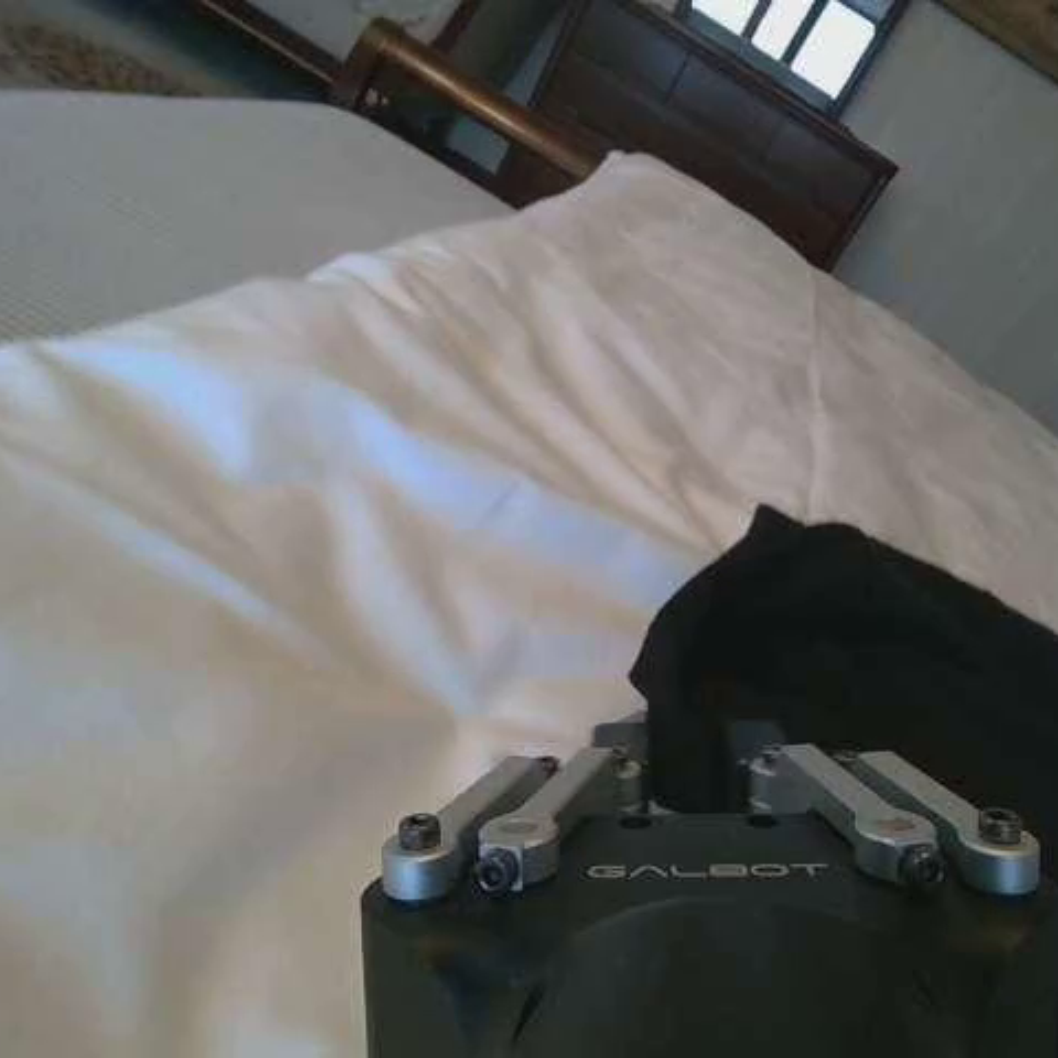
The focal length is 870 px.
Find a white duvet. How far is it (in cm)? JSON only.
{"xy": [285, 552], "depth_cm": 25.0}
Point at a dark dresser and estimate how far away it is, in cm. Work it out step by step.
Pixel: (633, 76)
Edge pixels: (559, 40), (868, 208)
Size in pixels = √((868 - 559)² + (208 - 40)²) = 352 px
Actual size ≈ 113.8 cm
Distance from the camera = focal length · actual size / size in pixels = 870 · 113.8 / 352 = 281.3 cm
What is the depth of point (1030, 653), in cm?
38.8
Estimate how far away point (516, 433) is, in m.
0.357
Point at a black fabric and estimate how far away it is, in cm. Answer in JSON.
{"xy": [814, 629], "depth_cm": 32.5}
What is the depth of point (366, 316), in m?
0.370
